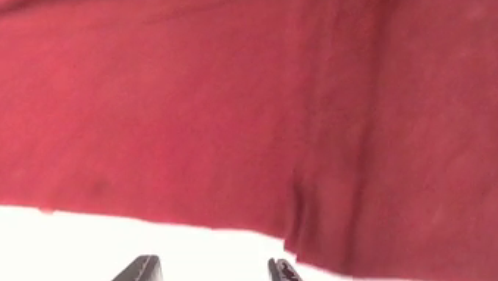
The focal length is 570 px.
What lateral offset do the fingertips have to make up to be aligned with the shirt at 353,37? For the shirt at 353,37: 47 mm right.
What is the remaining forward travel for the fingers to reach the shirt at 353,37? 87 mm forward.
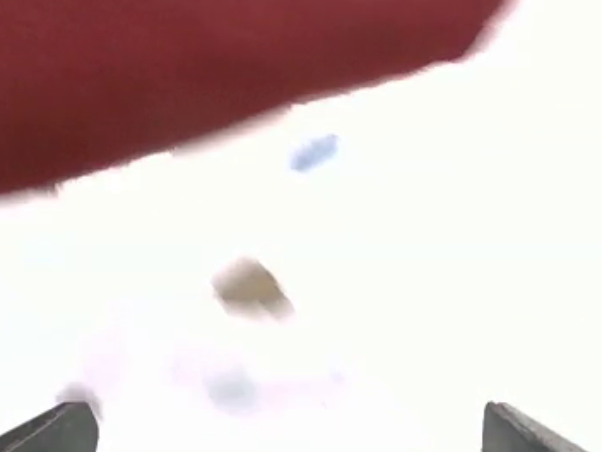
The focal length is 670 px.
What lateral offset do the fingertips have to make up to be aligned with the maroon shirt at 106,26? For the maroon shirt at 106,26: 43 mm left.
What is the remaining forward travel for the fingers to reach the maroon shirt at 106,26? 74 mm forward.
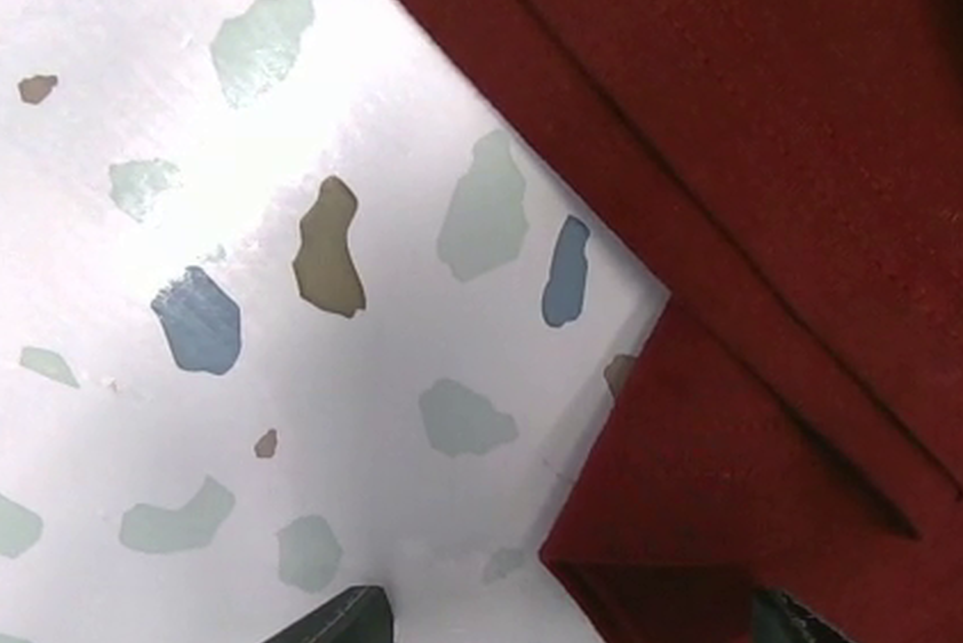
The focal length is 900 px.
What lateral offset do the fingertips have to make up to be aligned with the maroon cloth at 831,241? For the maroon cloth at 831,241: 38 mm right.
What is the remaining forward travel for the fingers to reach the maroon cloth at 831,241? 24 mm forward.
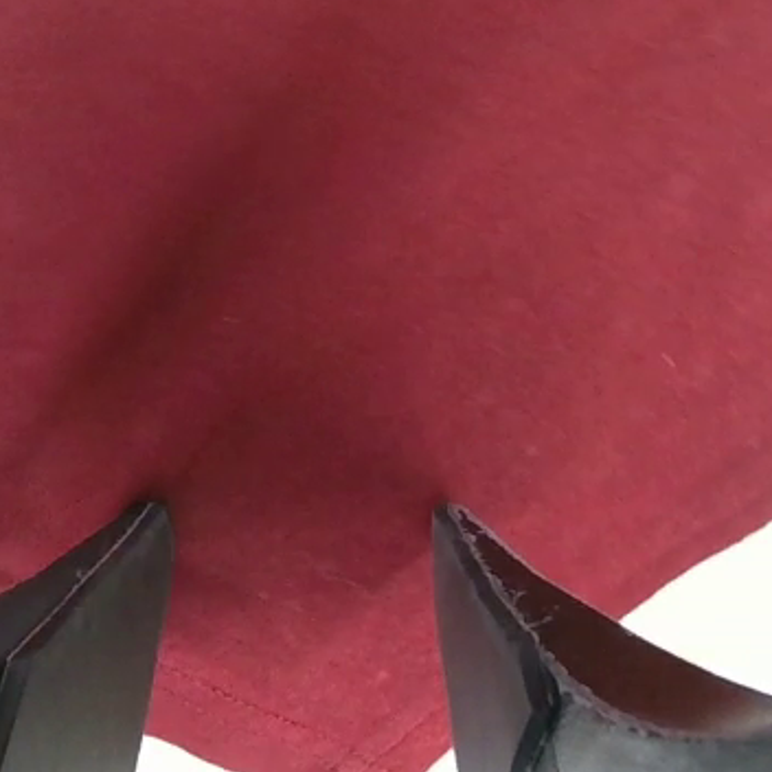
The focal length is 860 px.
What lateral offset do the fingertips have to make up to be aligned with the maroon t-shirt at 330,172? For the maroon t-shirt at 330,172: 6 mm right.
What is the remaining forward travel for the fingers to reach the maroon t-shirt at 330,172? 23 mm forward.
